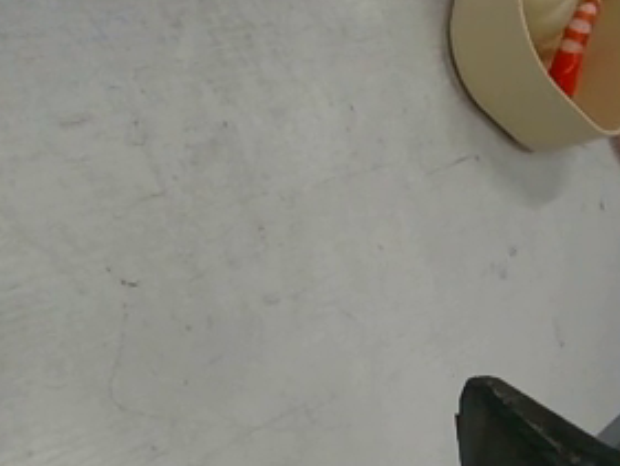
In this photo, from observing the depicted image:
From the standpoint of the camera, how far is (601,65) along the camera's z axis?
0.47 metres

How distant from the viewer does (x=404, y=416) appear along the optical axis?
34.9 cm

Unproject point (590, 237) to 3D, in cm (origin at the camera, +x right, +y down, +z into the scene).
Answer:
(15.2, 0.3, 48.4)

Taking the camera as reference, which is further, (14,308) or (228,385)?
(228,385)

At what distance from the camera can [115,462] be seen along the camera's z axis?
0.833 feet

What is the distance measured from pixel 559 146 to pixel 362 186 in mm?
128

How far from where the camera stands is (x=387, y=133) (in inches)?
14.90

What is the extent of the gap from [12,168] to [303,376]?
128 millimetres

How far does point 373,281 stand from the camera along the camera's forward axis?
1.159ft

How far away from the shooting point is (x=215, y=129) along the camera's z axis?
1.018 feet

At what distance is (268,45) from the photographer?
0.34m

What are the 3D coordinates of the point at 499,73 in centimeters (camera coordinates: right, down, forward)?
(8.5, -7.1, 40.5)

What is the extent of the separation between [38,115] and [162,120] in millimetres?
46

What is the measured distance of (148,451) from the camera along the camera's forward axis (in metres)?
0.26

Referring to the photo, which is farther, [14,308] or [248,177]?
[248,177]

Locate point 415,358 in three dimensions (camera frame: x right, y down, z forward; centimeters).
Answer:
(4.4, 5.3, 36.2)

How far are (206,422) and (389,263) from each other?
117mm

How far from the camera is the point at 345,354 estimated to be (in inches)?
13.11

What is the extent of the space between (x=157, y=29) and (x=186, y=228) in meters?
0.07

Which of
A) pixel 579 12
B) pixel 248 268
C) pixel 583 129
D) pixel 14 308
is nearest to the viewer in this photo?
pixel 14 308

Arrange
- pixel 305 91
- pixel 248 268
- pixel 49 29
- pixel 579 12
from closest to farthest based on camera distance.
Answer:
pixel 49 29, pixel 248 268, pixel 305 91, pixel 579 12

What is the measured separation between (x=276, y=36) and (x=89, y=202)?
0.11 m

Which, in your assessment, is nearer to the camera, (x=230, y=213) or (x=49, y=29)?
(x=49, y=29)
